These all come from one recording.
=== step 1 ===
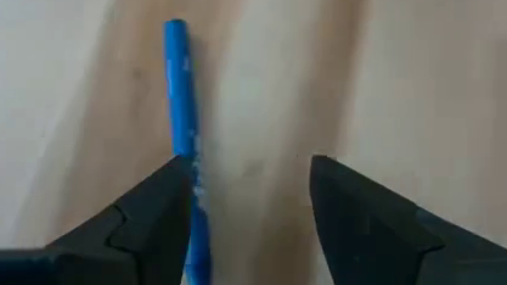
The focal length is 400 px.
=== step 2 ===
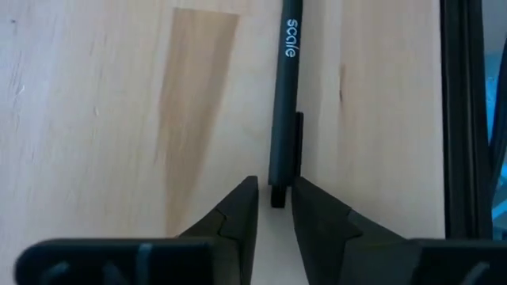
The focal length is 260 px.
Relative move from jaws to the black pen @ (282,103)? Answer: The move is 0 centimetres right, 3 centimetres up and 1 centimetre forward.
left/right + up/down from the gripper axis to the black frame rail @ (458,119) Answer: Go 8 centimetres right and 3 centimetres up.
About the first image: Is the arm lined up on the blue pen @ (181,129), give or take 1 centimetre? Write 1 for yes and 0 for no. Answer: 0
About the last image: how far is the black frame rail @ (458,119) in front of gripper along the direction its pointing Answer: Around 2 centimetres forward.
